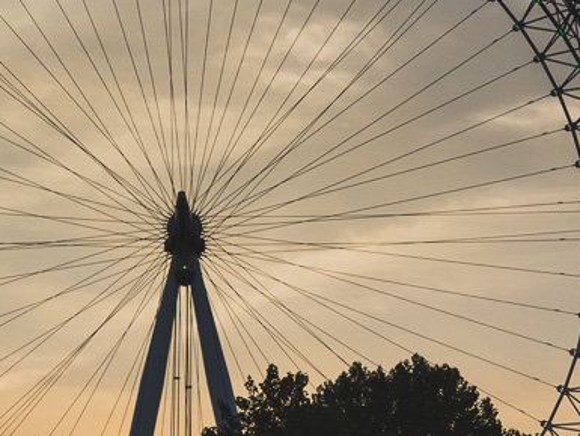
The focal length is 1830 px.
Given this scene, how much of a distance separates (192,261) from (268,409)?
14307 millimetres

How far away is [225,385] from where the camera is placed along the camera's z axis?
60583 mm

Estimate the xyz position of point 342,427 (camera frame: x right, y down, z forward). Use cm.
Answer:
(199, 797, 7065)

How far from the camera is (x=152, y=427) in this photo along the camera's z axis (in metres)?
59.9

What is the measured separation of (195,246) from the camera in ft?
203

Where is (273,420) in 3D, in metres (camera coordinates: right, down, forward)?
(-0.69, 8.08, 74.06)

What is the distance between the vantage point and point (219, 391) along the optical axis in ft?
199

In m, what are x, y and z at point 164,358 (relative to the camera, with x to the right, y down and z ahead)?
(-4.14, 4.63, 60.69)

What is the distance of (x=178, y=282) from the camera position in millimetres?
61515

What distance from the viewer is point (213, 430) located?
71851 millimetres

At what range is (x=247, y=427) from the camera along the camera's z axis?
244 feet

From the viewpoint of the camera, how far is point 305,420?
232ft

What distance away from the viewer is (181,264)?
61612 mm
